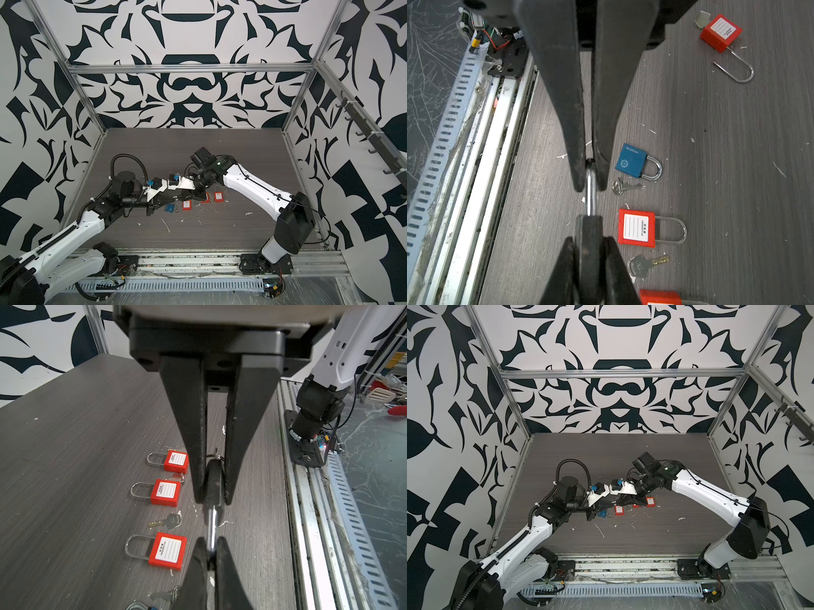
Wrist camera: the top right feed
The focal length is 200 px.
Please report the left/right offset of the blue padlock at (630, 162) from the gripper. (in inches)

right 2.3

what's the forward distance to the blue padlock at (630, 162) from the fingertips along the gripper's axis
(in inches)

6.6

